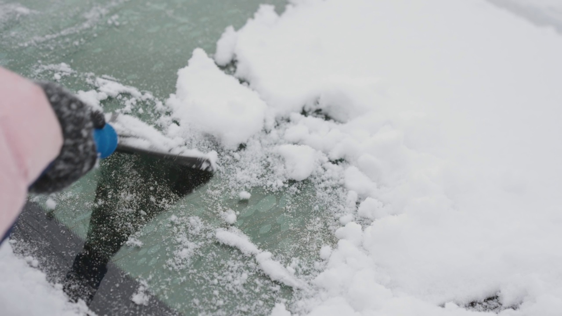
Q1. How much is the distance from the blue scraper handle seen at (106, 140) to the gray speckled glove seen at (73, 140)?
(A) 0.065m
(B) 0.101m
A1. B

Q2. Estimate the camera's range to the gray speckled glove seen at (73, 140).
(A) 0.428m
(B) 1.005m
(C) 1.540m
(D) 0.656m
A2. A

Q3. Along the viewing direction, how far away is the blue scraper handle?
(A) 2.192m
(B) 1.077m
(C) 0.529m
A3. C

